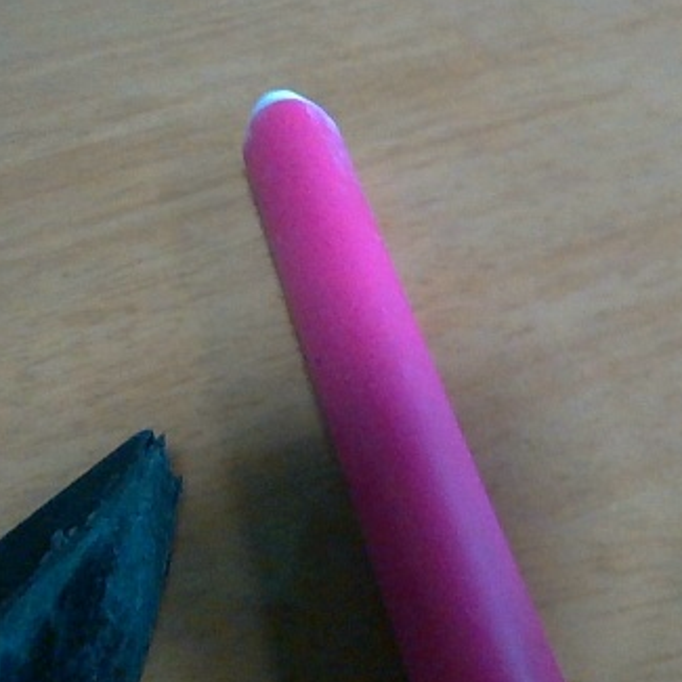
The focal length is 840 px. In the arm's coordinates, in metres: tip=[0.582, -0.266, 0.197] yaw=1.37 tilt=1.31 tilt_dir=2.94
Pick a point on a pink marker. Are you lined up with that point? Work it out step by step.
Pink marker: pixel (389, 462)
Where the gripper would land if lowered vertically: (499, 503)
Offset right in the picture ≈ -0.013 m
Offset up in the picture ≈ -0.002 m
Picture right, in the arm's axes = (cos(yaw), sin(yaw)) = (cos(1.37), sin(1.37)) = (0.199, 0.980)
Picture up, in the arm's axes = (-sin(yaw), cos(yaw)) = (-0.980, 0.199)
Move = offset right * picture right + offset up * picture up = -0.013 * (0.199, 0.980) + (-0.002) * (-0.980, 0.199) = (-0.001, -0.013) m
New position = tip + move = (0.582, -0.266) + (-0.001, -0.013) = (0.581, -0.279) m
Distance to move = sqrt((-0.001)^2 + (-0.013)^2) = 0.013 m
Lined up (within 0.02 m)? 0.013 < 0.02, so yes
